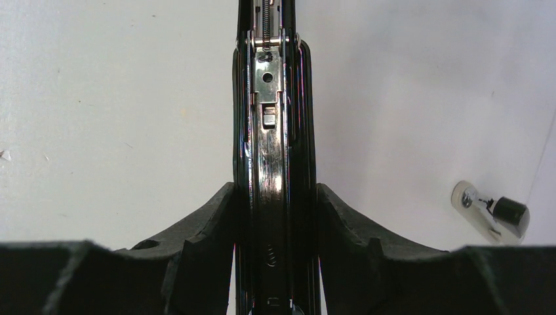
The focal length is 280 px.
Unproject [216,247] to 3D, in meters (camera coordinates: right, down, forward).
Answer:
(-0.021, 0.029, 0.090)

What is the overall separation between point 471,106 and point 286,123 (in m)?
0.322

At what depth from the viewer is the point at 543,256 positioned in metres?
0.033

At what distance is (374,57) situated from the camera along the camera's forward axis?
25.7 cm

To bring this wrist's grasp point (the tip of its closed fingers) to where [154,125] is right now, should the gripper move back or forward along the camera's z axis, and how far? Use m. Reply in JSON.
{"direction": "forward", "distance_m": 0.038}

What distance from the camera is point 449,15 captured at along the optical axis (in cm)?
29.0

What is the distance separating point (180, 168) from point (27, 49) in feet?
0.348

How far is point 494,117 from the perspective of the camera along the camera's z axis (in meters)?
0.362

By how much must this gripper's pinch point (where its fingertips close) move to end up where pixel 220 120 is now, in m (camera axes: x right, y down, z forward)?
(-0.042, -0.044, 0.057)

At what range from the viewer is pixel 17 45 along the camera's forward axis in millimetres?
150

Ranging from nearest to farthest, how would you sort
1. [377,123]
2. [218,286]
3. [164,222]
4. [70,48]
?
[218,286] < [70,48] < [164,222] < [377,123]

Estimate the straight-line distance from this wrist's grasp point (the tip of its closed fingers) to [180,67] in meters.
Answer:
0.107

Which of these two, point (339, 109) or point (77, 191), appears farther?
point (339, 109)

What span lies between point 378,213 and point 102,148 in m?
0.259

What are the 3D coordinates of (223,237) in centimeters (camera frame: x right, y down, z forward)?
(-2.1, 2.9, 10.2)

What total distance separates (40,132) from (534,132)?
57.7 centimetres

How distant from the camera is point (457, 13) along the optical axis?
294 millimetres

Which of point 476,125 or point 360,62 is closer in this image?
point 360,62

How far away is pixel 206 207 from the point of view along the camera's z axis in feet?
0.356

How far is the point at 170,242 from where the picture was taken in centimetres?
7.5

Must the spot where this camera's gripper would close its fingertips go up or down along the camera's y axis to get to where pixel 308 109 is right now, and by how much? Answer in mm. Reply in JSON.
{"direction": "up", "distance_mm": 39}

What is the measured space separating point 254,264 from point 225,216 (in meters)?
0.023

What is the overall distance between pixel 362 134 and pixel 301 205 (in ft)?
0.558

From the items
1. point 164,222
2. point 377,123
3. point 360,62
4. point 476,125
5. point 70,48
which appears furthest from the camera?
point 476,125

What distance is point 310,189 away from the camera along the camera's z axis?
126mm

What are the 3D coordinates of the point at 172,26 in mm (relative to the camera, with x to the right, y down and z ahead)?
(-70, -85, 180)
